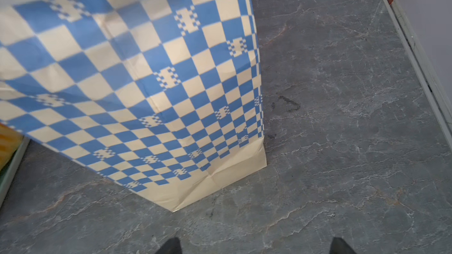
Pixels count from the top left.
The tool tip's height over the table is 214 mm.
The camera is 320 mm above the table.
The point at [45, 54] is 258 mm above the table.
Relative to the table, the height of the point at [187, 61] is 228 mm.
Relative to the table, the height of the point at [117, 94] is 227 mm.
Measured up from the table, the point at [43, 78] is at 251 mm.
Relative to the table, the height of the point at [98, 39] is 254 mm.
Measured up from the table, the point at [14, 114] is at 236 mm.
